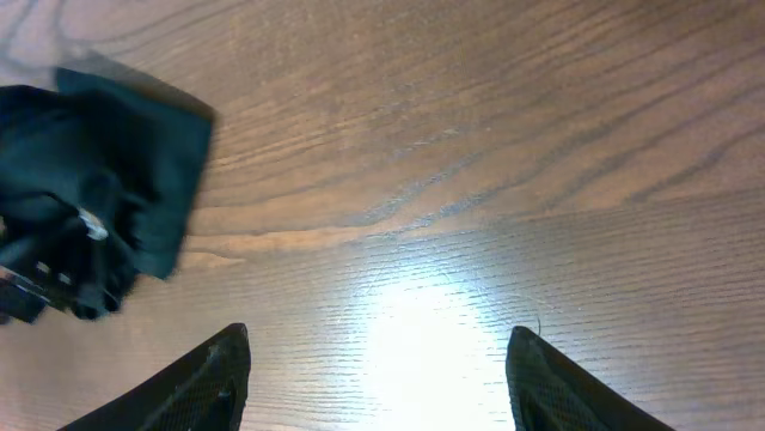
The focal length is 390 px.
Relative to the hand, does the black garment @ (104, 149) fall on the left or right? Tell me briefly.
Easy: left.
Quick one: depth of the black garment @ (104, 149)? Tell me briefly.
Depth: 33.4 cm.
